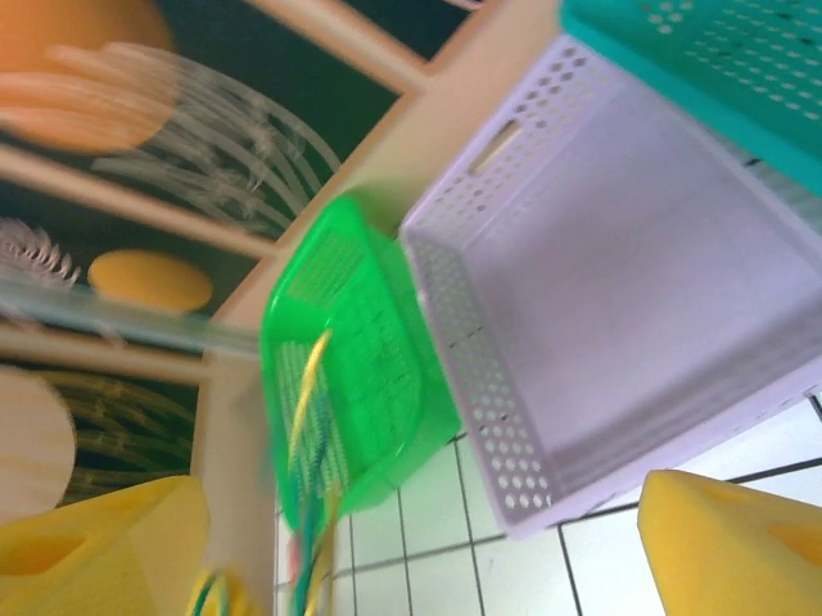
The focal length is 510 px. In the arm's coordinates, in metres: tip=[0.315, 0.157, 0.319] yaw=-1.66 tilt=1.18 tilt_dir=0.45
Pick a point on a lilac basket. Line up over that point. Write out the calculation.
Lilac basket: at (618, 258)
Where the gripper would land: right of the picture
Offset right in the picture ≈ -0.099 m
Offset up in the picture ≈ 0.214 m
Picture right, in the arm's axes = (cos(yaw), sin(yaw)) = (cos(-1.66), sin(-1.66)) = (-0.089, -0.996)
Picture up, in the arm's axes = (-sin(yaw), cos(yaw)) = (0.996, -0.089)
Move = offset right × picture right + offset up × picture up = -0.099 × (-0.089, -0.996) + 0.214 × (0.996, -0.089) = (0.222, 0.080) m
Target = tip + move = (0.315, 0.157) + (0.222, 0.080) = (0.537, 0.237) m
Length of the move = √(0.222² + 0.080²) = 0.236 m
Lined up before the move (within 0.02 m)? 0.236 ≥ 0.02, so no
